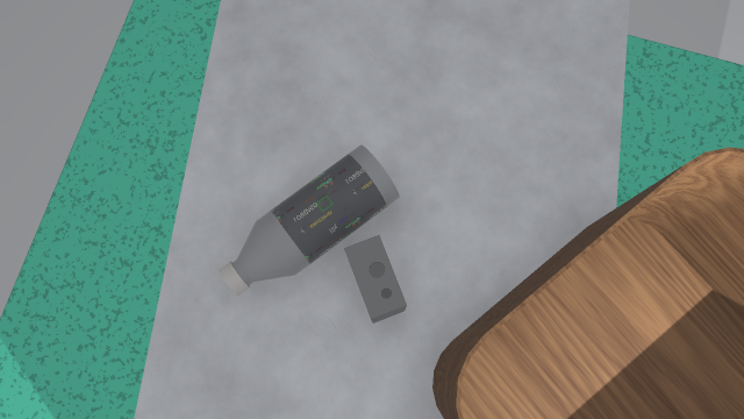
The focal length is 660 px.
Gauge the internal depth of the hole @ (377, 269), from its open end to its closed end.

0.4 cm.

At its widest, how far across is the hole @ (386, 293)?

0.9 cm.

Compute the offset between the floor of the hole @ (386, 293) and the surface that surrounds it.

0.5 cm.

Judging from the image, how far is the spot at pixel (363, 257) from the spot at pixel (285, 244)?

7.3 cm.

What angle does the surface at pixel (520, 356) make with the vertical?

90°.

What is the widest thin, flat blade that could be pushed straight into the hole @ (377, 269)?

1.4 cm.

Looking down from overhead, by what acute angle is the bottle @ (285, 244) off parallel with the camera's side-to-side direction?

37°.

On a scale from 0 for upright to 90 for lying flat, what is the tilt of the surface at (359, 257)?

90°.

